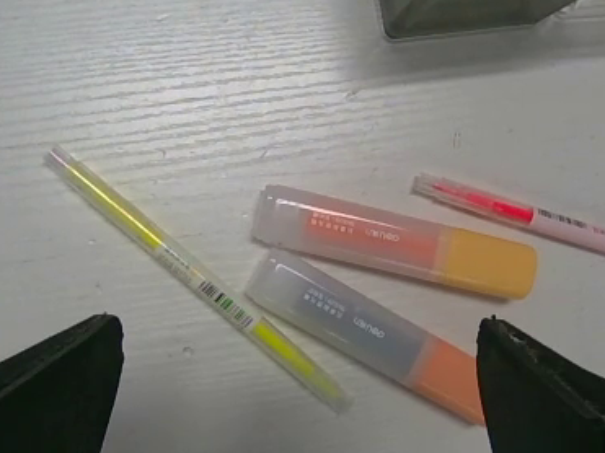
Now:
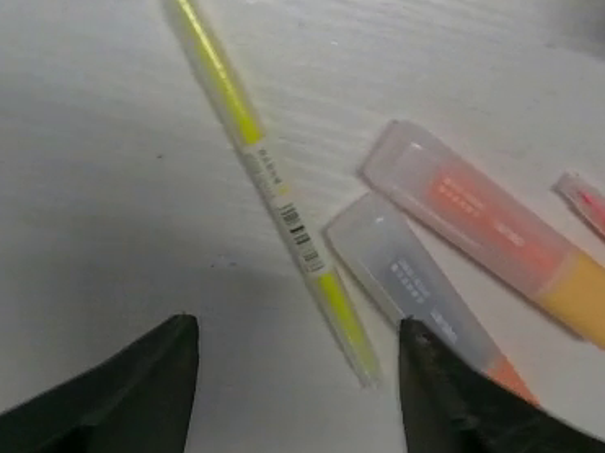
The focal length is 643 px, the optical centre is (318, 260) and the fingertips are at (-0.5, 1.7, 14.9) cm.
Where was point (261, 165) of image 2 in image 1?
[170, 260]
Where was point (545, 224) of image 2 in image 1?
[412, 218]
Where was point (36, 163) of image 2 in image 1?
[6, 325]
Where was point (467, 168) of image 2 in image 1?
[330, 201]
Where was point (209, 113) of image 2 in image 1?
[120, 239]
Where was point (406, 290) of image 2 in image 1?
[325, 311]
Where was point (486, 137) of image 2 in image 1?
[339, 175]
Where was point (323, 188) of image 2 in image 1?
[230, 261]
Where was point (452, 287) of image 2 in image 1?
[363, 296]
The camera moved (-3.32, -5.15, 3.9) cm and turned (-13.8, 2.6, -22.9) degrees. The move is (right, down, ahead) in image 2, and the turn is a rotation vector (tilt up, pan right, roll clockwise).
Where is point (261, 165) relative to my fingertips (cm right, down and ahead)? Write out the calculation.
Same point in image 1: (170, 260)
Lens distortion: small
With the camera's turn undone = (170, 260) rotated by (13.8, -2.6, 22.9) degrees = (177, 38)
Parallax in y = 38 - 165 = -127 px
Pixels from centre = 38 - 260 = -222 px
Depth = (focal length · move down - pixels from centre · move ahead) / parallax = (643 · (-5.15) - (-222) · 3.9) / (-127) = (-3311.45 - (-865.8)) / (-127) = -2445.65 / (-127) = 19.3 cm
Right of the camera = (x - centre x) · depth / focal length = (261 - 318) · 19.3 / 643 = -1.7 cm
Down from the camera = (y - centre y) · depth / focal length = (165 - 260) · 19.3 / 643 = -2.9 cm
From the fingertips = (right, down, depth) - fingertips = (-1.7, -2.9, 19.3) - (-0.5, 1.7, 14.9) = (-1.2, -4.6, 4.4) cm
Between the fingers? no
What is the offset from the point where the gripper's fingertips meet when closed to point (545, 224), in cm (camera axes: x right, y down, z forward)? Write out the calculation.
Same point in image 1: (412, 218)
Lens distortion: small
With the camera's turn undone = (412, 218) rotated by (13.8, -2.6, 22.9) degrees = (427, 98)
Parallax in y = 98 - 224 = -126 px
Pixels from centre = 98 - 260 = -162 px
Depth = (focal length · move down - pixels from centre · move ahead) / parallax = (643 · (-5.15) - (-162) · 3.9) / (-126) = (-3311.45 - (-631.8)) / (-126) = -2679.65 / (-126) = 21.3 cm
Right of the camera = (x - centre x) · depth / focal length = (545 - 318) · 21.3 / 643 = 7.5 cm
Down from the camera = (y - centre y) · depth / focal length = (224 - 260) · 21.3 / 643 = -1.2 cm
From the fingertips = (right, down, depth) - fingertips = (7.5, -1.2, 21.3) - (-0.5, 1.7, 14.9) = (8.0, -2.9, 6.4) cm
Between the fingers? no
